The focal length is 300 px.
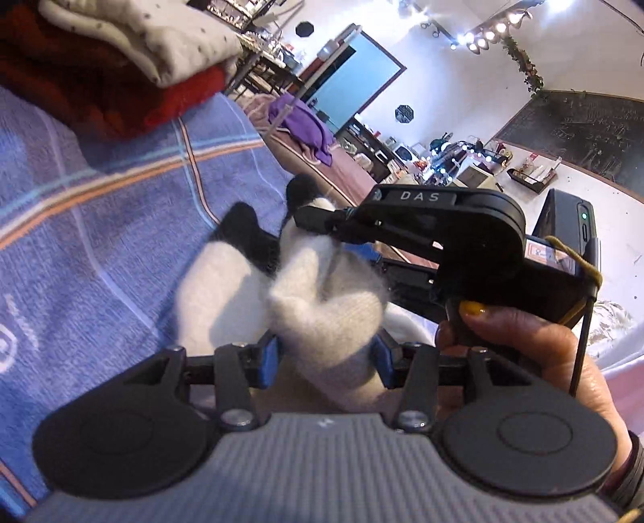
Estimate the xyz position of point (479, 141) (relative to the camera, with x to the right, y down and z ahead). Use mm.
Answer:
(1895, -1467, 3094)

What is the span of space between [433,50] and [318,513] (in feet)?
17.037

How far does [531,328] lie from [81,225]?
0.251m

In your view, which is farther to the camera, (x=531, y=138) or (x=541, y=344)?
(x=531, y=138)

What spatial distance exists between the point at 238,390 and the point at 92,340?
0.351 ft

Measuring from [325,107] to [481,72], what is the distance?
2.646 metres

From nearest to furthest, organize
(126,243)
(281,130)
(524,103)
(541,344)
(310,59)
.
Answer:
(541,344) → (126,243) → (281,130) → (524,103) → (310,59)

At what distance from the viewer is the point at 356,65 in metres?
3.927

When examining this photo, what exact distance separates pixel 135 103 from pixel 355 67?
4865mm

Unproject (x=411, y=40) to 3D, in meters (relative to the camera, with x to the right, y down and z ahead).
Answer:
(1.344, -3.465, 3.584)

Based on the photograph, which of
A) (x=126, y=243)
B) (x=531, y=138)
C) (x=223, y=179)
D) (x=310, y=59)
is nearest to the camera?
(x=126, y=243)

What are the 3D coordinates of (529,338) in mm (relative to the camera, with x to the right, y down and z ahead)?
(107, 41, 125)

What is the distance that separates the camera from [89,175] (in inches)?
5.10

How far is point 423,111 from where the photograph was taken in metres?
4.114

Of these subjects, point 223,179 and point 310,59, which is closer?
point 223,179

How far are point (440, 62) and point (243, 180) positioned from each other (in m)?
4.927

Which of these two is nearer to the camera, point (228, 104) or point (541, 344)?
point (541, 344)

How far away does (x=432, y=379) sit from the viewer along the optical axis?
0.076 meters

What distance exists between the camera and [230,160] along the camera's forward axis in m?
0.289

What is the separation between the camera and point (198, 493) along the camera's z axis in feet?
0.119

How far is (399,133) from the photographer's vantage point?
433.6 cm

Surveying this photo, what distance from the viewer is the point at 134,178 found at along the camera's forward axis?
6.59 inches

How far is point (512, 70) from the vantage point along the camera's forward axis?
10.301 feet
